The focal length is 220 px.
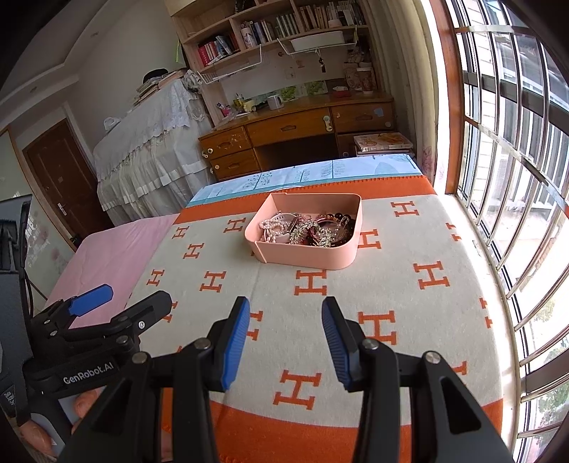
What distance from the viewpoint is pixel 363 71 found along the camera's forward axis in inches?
35.04

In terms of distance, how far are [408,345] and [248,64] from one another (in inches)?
70.33

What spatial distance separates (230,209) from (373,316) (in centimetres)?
41.3

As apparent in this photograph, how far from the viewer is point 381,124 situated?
36.86 inches

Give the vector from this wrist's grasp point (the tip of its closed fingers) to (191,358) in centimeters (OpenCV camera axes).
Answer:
(-3.6, 0.6, -6.1)

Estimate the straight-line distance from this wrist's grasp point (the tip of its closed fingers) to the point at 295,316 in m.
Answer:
0.156

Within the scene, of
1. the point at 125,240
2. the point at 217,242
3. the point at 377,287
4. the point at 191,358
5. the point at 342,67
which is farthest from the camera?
the point at 342,67

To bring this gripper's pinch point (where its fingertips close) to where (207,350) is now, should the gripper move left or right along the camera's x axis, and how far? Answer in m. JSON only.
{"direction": "left", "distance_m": 0.032}

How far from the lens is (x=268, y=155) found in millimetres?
1344

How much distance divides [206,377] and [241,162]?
138.3cm

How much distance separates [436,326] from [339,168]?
1.415 ft

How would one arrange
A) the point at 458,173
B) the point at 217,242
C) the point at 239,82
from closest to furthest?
the point at 217,242
the point at 458,173
the point at 239,82

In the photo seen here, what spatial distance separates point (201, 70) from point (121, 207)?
1.510 m

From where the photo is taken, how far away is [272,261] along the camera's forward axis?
0.349m

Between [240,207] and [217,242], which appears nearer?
[217,242]

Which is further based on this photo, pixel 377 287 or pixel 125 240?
pixel 125 240

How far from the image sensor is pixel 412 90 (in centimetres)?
53.3

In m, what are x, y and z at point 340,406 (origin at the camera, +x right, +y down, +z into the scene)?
(0.058, 0.169, 0.178)

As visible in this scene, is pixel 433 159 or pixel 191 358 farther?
pixel 433 159

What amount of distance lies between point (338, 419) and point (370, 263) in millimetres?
211

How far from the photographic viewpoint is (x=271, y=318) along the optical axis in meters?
0.282

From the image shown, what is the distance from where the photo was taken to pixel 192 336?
293mm

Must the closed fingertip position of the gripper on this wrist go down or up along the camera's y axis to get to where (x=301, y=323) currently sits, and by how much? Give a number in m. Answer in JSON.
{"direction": "down", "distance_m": 0.064}

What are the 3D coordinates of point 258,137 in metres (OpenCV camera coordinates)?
(-0.160, -0.629, 1.158)

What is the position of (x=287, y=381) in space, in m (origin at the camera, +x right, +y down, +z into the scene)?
(0.002, 0.156, 0.215)

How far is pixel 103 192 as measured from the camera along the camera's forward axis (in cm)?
163.1

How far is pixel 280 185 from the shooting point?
53.8 cm
